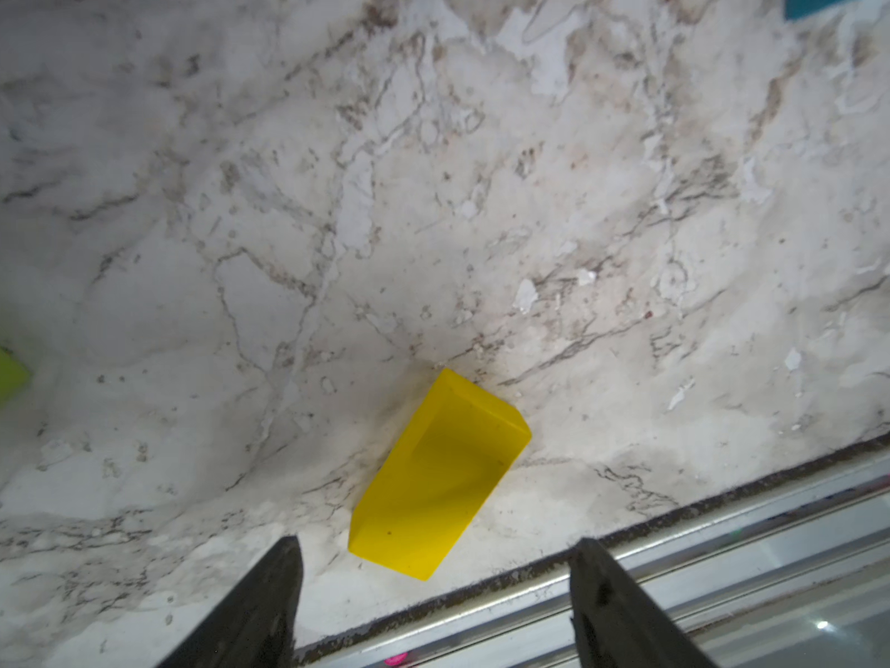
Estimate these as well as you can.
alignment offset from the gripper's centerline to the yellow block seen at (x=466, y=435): right by 0.4 in, then up by 0.8 in
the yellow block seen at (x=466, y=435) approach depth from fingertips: 0.7 in
